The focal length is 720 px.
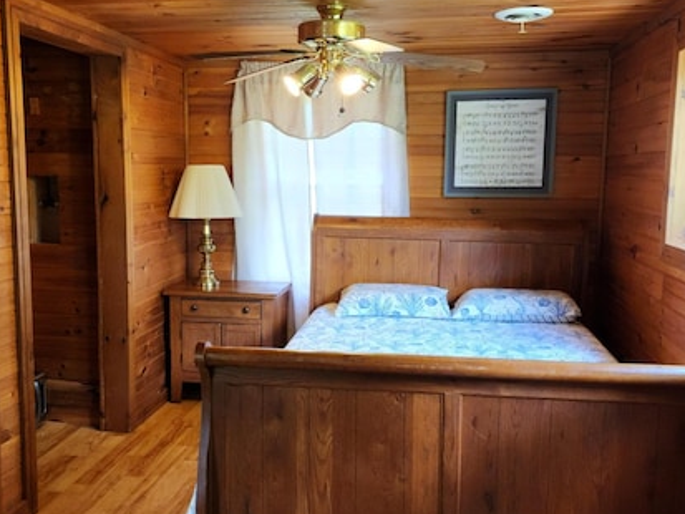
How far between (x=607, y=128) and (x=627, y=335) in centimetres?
125

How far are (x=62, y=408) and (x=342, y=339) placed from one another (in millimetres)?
1775

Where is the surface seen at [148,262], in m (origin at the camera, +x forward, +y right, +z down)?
(3.98, -1.10, 0.03)

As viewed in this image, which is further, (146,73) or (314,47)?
(146,73)

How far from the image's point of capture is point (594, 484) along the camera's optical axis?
214cm

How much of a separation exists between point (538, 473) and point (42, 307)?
2.90m

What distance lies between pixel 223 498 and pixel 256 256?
2373mm

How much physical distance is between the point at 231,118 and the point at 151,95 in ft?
2.00

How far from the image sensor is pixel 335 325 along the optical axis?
358 centimetres

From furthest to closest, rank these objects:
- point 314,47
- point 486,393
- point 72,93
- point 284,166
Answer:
1. point 284,166
2. point 72,93
3. point 314,47
4. point 486,393

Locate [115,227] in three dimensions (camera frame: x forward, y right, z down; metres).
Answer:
(3.69, -1.19, -0.15)

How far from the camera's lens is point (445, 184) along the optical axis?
433cm

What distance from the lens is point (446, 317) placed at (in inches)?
150

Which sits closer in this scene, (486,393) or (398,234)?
(486,393)

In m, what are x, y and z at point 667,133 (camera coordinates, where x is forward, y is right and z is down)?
(3.08, 1.34, -0.51)

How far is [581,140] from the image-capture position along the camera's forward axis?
4218 millimetres

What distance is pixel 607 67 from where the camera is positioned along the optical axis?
4.15 meters

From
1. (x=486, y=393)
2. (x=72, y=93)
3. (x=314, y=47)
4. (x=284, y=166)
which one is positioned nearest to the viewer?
(x=486, y=393)

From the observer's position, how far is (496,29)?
3536 millimetres

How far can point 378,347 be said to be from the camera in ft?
10.3

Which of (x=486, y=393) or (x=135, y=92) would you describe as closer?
(x=486, y=393)

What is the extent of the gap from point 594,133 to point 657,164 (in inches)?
41.3

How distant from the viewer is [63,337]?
3.91 m
